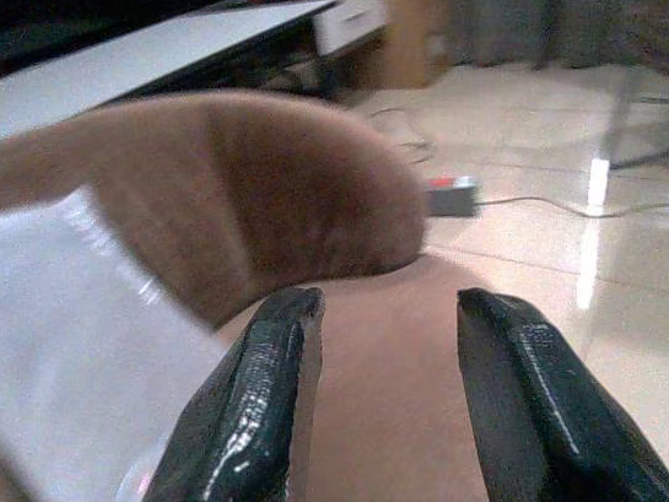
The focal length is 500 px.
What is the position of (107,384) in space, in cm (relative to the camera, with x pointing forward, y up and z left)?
(48.8, -13.0, 21.9)

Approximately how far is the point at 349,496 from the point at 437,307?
0.315 metres

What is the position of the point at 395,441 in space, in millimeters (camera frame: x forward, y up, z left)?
(571, -219, -71)

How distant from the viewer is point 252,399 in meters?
0.063

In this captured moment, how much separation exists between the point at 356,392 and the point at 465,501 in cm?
18.1

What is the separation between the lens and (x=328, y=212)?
2.642 feet

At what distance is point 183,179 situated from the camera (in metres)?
0.772

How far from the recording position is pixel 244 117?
804 millimetres

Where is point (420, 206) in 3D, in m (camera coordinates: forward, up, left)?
(0.829, 0.073, -0.143)

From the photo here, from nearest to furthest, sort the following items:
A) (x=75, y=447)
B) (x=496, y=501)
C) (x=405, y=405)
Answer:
1. (x=496, y=501)
2. (x=75, y=447)
3. (x=405, y=405)

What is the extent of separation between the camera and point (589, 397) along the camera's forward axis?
0.063 meters

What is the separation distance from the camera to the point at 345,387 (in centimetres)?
64.6

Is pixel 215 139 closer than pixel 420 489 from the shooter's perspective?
No

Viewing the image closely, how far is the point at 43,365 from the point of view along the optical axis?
0.476 metres

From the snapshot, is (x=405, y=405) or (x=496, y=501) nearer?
(x=496, y=501)

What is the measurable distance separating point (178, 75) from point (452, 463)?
2.635ft

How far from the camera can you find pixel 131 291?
578 millimetres

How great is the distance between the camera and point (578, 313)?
114.6 cm

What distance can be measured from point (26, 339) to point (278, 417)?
510mm

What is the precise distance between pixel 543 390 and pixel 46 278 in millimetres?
562

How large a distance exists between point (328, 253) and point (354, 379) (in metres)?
0.247

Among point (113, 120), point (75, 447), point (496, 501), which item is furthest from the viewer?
point (113, 120)
